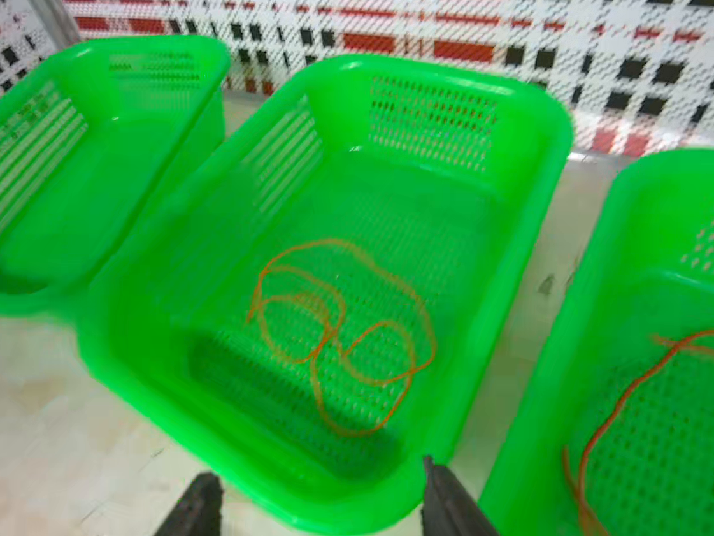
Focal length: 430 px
**Give me the range from the camera to the spot at (x=556, y=92). (in cm) Use a full sentence.**
Along the camera's viewing axis, the spot at (x=556, y=92) is 49.5 cm out.

**Give me the range from the camera to the spot at (x=441, y=295). (in cm) Use a full sentence.**
Along the camera's viewing axis, the spot at (x=441, y=295) is 38.2 cm out.

**Give me the range from the camera to the spot at (x=84, y=526). (in cm) Use a full sentence.**
Along the camera's viewing axis, the spot at (x=84, y=526) is 29.5 cm out.

**Give me the range from the camera to the spot at (x=225, y=49). (in cm) Use a full sentence.**
Along the camera's viewing axis, the spot at (x=225, y=49) is 48.5 cm out.

**Give me the range from the camera to the spot at (x=355, y=527). (in cm) Use a full sentence.**
Along the camera's viewing axis, the spot at (x=355, y=527) is 20.6 cm out.

**Give me the range from the camera to the spot at (x=486, y=11). (in cm) Use a full sentence.**
Along the camera's viewing axis, the spot at (x=486, y=11) is 45.7 cm out.

